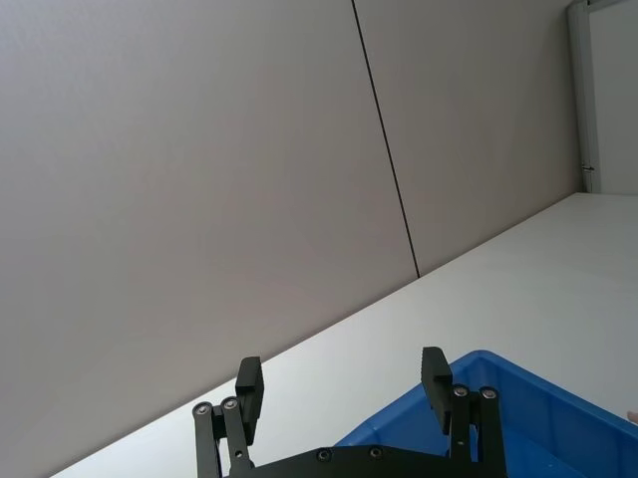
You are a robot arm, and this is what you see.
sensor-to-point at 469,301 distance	21.4 in.
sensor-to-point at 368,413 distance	15.8 in.
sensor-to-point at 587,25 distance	26.3 in.
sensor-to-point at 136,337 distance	18.1 in.
